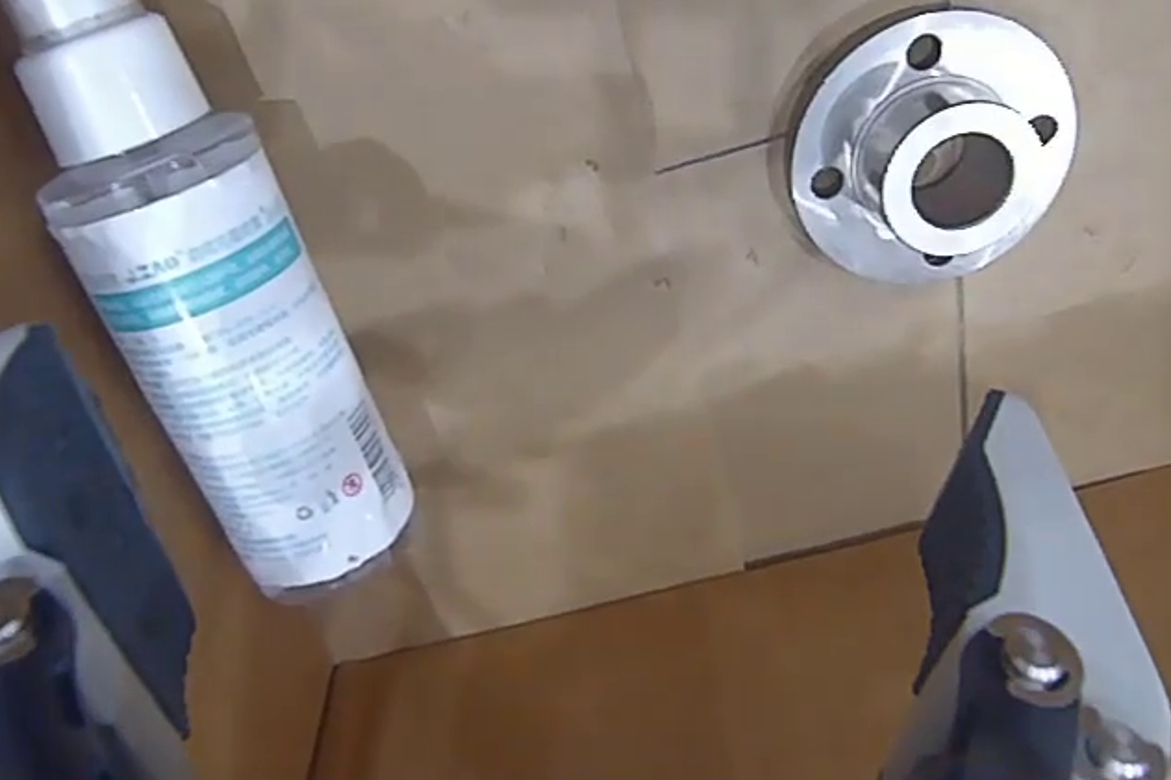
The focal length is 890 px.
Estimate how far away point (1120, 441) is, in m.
0.217
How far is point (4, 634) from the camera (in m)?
0.082
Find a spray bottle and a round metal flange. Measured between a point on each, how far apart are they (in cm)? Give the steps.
Spray bottle: pixel (171, 223), depth ≈ 14.4 cm
Round metal flange: pixel (929, 147), depth ≈ 15.9 cm
Difference in the image plane ≈ 13.2 cm
Depth difference = 15.9 − 14.4 = 1.5 cm
Total distance = √(difference in the image plane² + depth difference²) = √(13.2² + 1.5²) = 13.3 cm
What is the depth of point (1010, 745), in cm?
7.6
